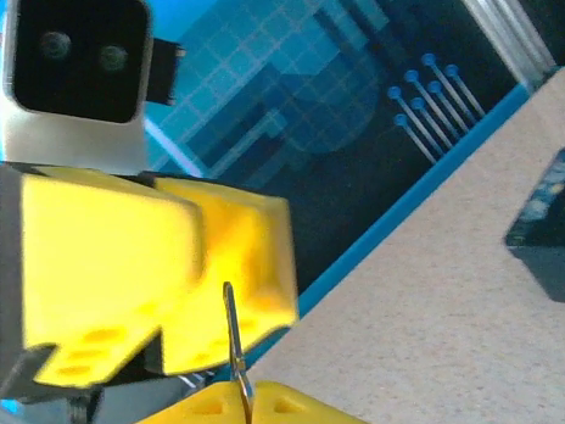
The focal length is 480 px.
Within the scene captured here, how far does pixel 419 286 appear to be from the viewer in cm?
57.6

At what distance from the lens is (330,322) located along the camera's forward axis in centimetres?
64.5

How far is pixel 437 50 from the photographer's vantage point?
767 millimetres

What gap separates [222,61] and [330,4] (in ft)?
0.594

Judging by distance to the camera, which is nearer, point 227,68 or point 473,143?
point 227,68

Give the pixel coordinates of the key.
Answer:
(233, 336)

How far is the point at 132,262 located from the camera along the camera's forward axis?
0.268ft

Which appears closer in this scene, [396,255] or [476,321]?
[476,321]

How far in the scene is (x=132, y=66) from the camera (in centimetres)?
15.7

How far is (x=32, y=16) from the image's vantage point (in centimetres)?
13.7

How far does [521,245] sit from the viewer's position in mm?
403

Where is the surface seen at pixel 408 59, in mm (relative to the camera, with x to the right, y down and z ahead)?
(192, -234, 759)

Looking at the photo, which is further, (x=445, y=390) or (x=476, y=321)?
(x=476, y=321)

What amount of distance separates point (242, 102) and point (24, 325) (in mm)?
651

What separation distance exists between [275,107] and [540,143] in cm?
35.4

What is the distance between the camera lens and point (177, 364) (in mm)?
126

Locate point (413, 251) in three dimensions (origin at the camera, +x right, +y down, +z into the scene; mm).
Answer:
(171, 53, 641)

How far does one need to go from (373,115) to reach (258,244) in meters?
0.702
